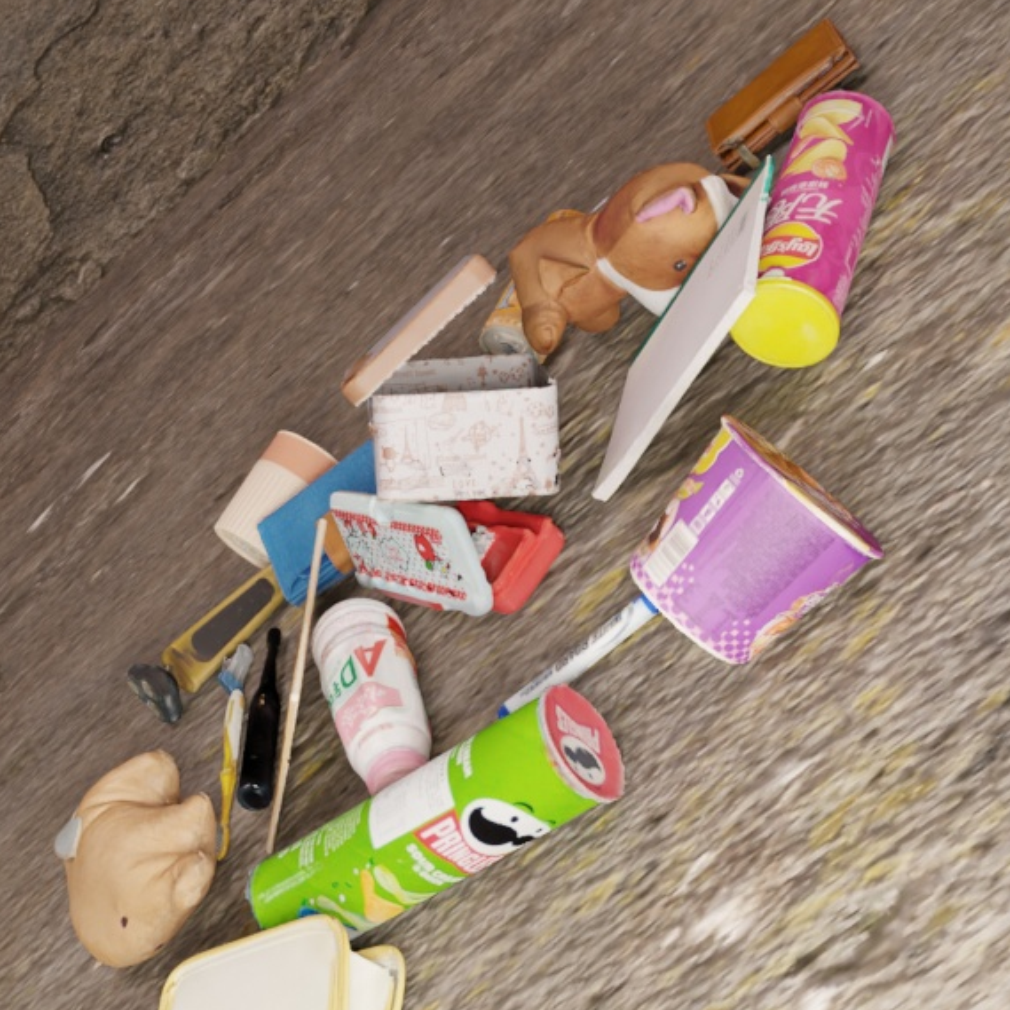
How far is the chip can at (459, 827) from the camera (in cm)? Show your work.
Edge pixels: (256, 922), (612, 731)
Physical size across the view ≈ 23.3 cm
Size in the image = sqrt((612 - 256)^2 + (922 - 731)^2) = 404 px
Focal length ≈ 1630 px
Depth = focal length * physical size / size in the image = 1630 * 23.3 / 404 = 94.0 cm
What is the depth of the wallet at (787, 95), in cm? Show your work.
Edge pixels: (716, 157), (842, 35)
Physical size across the view ≈ 14.2 cm
Size in the image = sqrt((842 - 716)^2 + (157 - 35)^2) = 175 px
Depth = focal length * physical size / size in the image = 1630 * 14.2 / 175 = 132.3 cm
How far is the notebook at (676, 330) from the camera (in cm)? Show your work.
Edge pixels: (771, 159), (596, 498)
Physical size across the view ≈ 25.7 cm
Size in the image = sqrt((771 - 596)^2 + (498 - 159)^2) = 382 px
Depth = focal length * physical size / size in the image = 1630 * 25.7 / 382 = 109.7 cm
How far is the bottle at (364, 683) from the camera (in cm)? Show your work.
Edge pixels: (340, 601), (403, 776)
Physical size across the view ≈ 12.5 cm
Size in the image = sqrt((403 - 340)^2 + (776 - 601)^2) = 186 px
Depth = focal length * physical size / size in the image = 1630 * 12.5 / 186 = 109.5 cm
